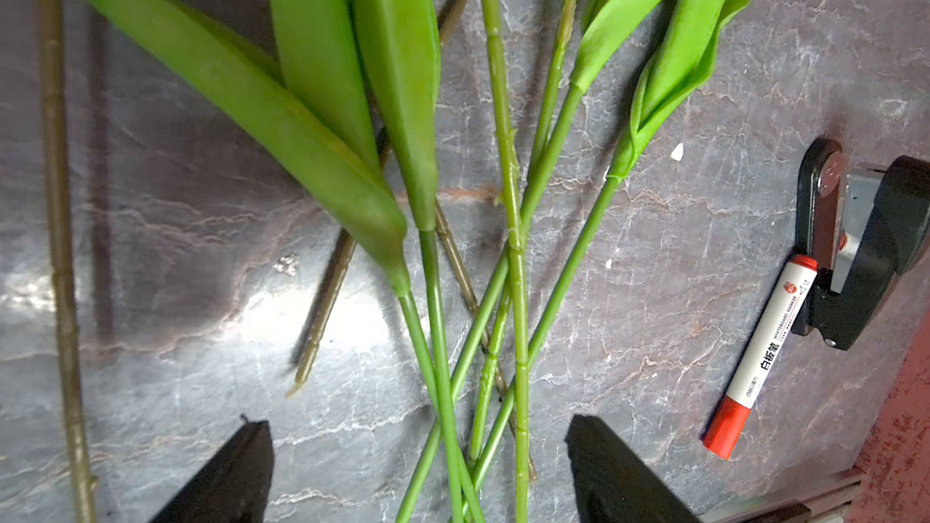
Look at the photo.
(1) Checking: how far is the stem near (51, 131) from my camera right now? (Unit: meters) Round it.
Solution: Roughly 0.09 m.
(2) What is the two-direction offset between the gripper axis and the stem near (51, 131)? (Unit: meters) Round it.
Solution: Left by 0.09 m / up by 0.06 m.
